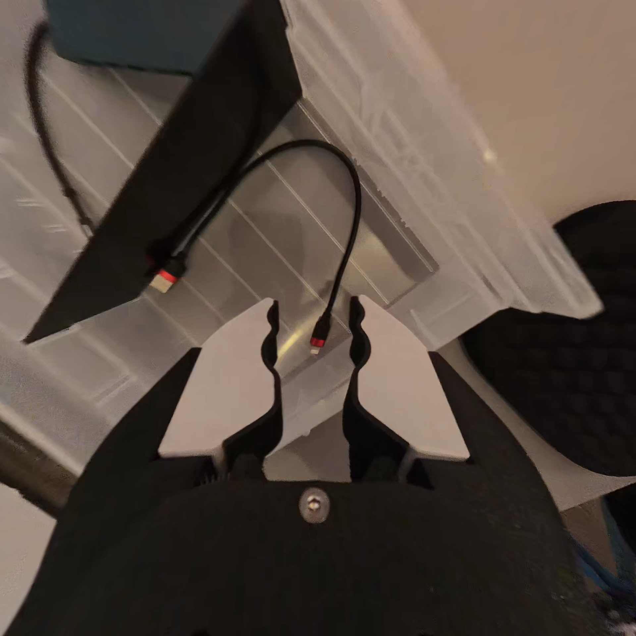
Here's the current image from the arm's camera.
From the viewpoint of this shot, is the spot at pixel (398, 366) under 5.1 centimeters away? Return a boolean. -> False
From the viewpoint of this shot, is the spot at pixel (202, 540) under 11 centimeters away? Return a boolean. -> True
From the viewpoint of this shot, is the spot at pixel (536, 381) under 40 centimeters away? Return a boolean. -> True
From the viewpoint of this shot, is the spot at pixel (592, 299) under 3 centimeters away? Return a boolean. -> False
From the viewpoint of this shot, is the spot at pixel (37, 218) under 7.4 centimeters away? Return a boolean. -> False
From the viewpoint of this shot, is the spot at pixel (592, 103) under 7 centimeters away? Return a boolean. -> False
